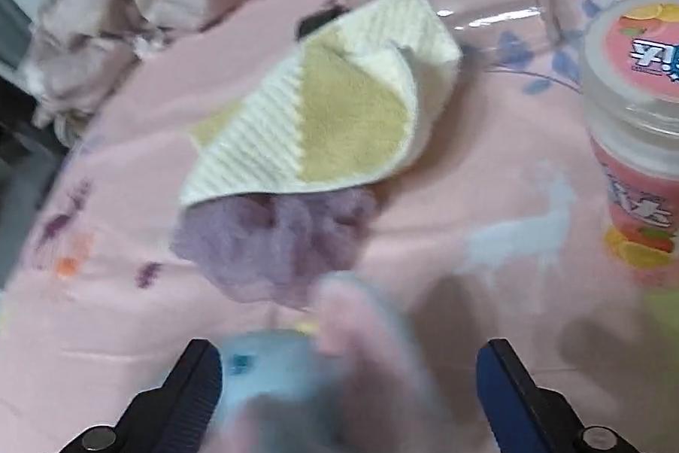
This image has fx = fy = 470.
Input: If the arm picks up the capped bottle seen at [671, 140] and sets it down on the purple knit, is its sideways motion in the image rightward?
Output: no
Input: To pass between the capped bottle seen at [671, 140] and the purple knit without going around either, which side of the purple knit should the fingers skim past, left or right?
Output: right
Input: With y measured downward from the top of the image, whose center has the higher y number, the capped bottle seen at [671, 140] or the purple knit?
Output: the purple knit
Input: If a banner gradually covered the image from the top down, which of the purple knit or the capped bottle seen at [671, 140] would be hidden first?
Output: the capped bottle
